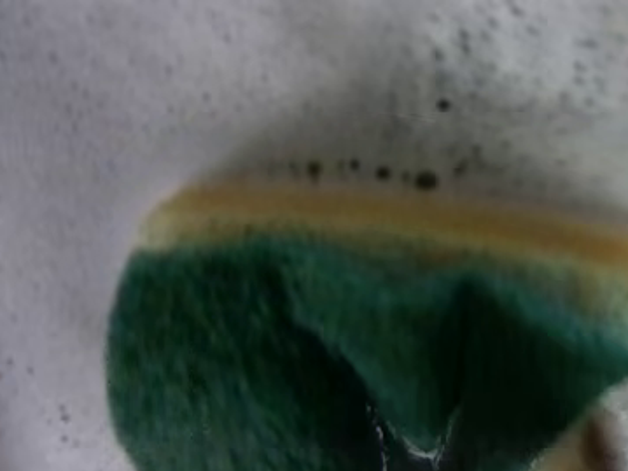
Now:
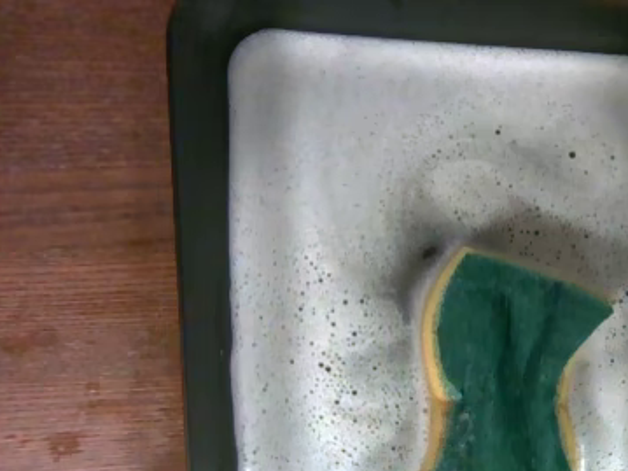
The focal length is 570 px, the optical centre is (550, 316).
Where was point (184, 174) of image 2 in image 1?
out of view
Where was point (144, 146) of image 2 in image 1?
out of view
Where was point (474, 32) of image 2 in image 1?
out of view
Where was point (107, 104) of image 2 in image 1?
out of view
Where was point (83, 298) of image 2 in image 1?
out of view
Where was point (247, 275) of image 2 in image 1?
out of view
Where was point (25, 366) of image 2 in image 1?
out of view
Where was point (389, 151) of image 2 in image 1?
out of view
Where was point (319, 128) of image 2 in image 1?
out of view
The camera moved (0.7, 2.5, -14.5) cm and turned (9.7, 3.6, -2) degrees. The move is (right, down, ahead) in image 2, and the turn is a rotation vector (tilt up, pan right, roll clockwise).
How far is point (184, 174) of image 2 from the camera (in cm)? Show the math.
In image 1: out of view, so can't triangulate
Depth: about 20.7 cm
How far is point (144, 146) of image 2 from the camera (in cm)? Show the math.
In image 1: out of view, so can't triangulate
Depth: about 21.6 cm
